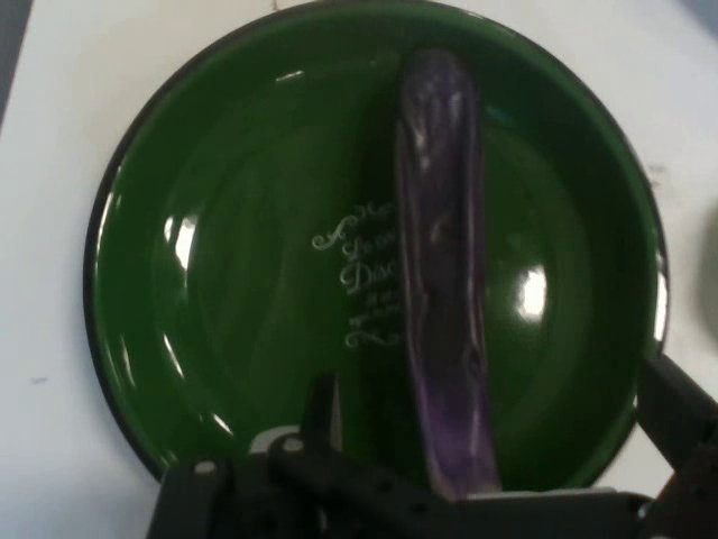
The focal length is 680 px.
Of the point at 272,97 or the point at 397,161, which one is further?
the point at 272,97

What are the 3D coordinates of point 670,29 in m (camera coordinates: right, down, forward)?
(0.142, -0.109, 0.313)

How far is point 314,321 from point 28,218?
12.6 cm

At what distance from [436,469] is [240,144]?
154mm

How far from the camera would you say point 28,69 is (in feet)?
0.97

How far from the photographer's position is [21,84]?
294 millimetres

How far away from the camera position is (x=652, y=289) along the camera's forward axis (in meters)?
0.26

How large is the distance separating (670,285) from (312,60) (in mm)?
180

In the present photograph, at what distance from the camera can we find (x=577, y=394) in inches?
10.58

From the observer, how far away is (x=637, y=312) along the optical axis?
261mm

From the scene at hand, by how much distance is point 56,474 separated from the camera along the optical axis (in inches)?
10.50

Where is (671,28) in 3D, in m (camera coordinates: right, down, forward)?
(0.142, -0.110, 0.313)

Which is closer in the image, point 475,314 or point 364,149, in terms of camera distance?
point 475,314

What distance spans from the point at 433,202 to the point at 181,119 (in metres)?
0.11

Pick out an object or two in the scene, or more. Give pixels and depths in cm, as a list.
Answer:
- eggplant (443, 270): 24.8 cm

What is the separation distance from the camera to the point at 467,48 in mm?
280

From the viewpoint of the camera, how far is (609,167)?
0.881 ft
